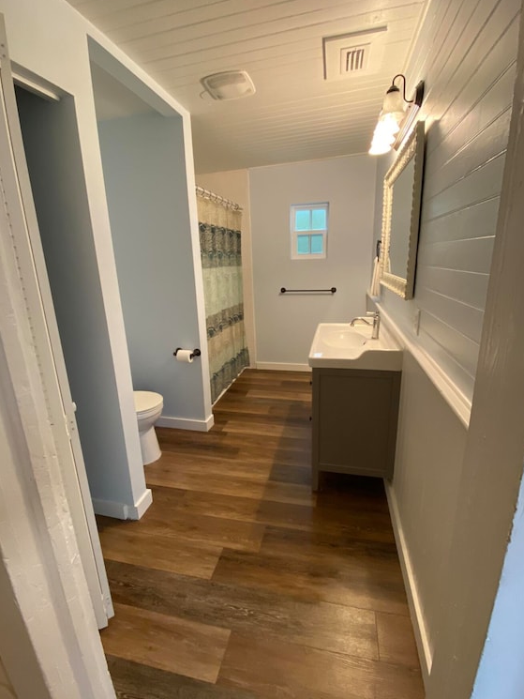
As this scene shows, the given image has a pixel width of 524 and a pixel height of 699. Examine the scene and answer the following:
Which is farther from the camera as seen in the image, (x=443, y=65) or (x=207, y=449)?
(x=207, y=449)

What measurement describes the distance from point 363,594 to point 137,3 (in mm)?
2554

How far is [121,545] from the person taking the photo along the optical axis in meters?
1.54

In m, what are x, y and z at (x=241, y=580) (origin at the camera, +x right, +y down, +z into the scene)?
(-0.09, 1.01, 1.33)

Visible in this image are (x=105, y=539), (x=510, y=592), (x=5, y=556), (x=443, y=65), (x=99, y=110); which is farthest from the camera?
(x=99, y=110)

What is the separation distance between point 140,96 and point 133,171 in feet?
1.61

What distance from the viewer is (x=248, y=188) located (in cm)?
342

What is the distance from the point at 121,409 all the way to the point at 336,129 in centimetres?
259

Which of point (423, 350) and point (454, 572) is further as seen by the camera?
point (423, 350)

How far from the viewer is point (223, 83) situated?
1.73 m

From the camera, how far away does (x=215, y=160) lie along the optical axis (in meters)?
3.11

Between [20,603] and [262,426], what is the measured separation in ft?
6.84

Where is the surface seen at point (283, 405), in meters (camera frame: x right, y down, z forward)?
(0.21, 0.54, 2.93)

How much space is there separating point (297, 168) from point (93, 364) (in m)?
2.93

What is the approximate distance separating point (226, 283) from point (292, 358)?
1.30m

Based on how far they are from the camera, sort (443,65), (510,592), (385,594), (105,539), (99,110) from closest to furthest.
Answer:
(510,592) → (443,65) → (385,594) → (105,539) → (99,110)

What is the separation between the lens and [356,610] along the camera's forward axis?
1195 mm

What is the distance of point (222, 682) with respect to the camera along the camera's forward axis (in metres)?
1.01

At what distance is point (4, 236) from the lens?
51cm

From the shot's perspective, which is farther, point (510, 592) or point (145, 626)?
point (145, 626)

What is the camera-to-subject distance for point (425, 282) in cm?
119

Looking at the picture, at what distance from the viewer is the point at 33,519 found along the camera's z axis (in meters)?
0.57

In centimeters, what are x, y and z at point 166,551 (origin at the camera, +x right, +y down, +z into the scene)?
(-47, 98, 149)
